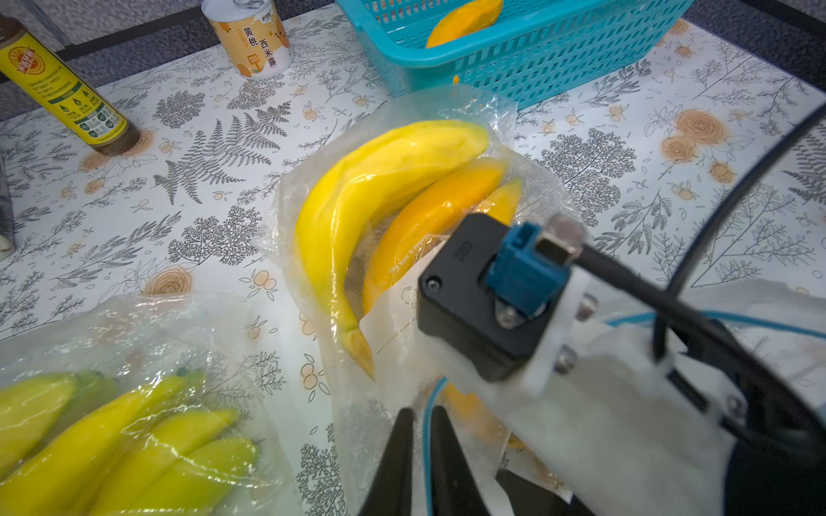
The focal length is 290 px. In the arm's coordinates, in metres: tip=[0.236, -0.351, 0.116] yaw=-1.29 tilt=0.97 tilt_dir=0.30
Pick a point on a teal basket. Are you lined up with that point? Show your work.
Teal basket: at (559, 53)
Where the gripper would land if it went straight down: (422, 422)
Error right in the picture ≈ 0.120 m
Error up in the picture ≈ 0.259 m
Picture right, in the arm's axes = (cos(yaw), sin(yaw)) = (cos(-1.29), sin(-1.29)) = (0.277, -0.961)
Picture up, in the arm's axes = (-sin(yaw), cos(yaw)) = (0.961, 0.277)
Move = error right × picture right + error up × picture up = 0.120 × (0.277, -0.961) + 0.259 × (0.961, 0.277) = (0.282, -0.044) m
New position = tip + move = (0.236, -0.351) + (0.282, -0.044) = (0.518, -0.395) m
Distance to move = √(0.282² + (-0.044)²) = 0.285 m
Lined up (within 0.02 m)? 0.285 ≥ 0.02, so no
